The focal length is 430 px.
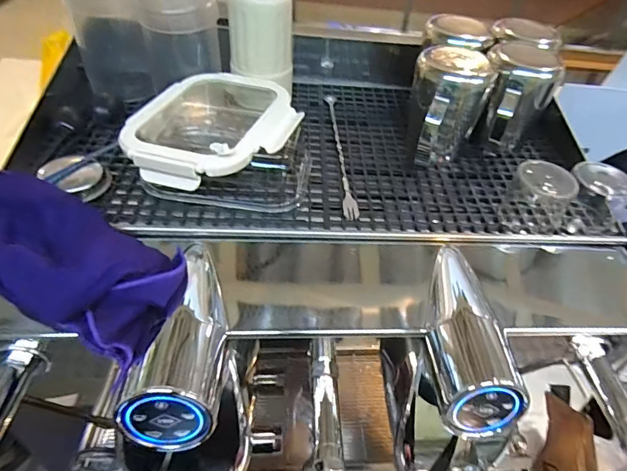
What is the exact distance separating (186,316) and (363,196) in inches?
8.61

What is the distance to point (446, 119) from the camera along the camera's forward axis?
48.5 cm

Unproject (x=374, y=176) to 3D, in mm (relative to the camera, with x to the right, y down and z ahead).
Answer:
(71, -68, 490)

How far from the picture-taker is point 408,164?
0.511 meters

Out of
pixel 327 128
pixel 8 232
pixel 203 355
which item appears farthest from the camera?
pixel 327 128

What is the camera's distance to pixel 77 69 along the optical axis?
1.882ft

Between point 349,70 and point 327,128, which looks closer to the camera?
point 327,128

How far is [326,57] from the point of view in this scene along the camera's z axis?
2.248ft

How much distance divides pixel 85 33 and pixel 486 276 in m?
0.756

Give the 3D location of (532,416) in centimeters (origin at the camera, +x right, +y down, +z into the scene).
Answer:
(31.9, 26.3, 60.1)

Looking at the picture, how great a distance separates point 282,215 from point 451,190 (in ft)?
0.641

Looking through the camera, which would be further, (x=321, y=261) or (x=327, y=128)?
(x=321, y=261)

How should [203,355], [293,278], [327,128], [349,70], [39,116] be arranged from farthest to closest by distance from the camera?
[293,278] → [349,70] → [327,128] → [39,116] → [203,355]

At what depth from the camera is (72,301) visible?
336 millimetres

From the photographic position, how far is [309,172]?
0.488m

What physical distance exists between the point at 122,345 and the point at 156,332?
28 millimetres

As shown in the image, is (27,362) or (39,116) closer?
(27,362)

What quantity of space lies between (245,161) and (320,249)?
1.933 ft

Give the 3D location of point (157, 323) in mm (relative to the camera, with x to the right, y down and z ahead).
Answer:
(-121, 69, 346)

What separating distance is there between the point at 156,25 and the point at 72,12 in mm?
95

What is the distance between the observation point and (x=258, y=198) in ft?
1.492

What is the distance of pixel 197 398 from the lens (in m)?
0.317

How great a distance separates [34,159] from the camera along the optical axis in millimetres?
461
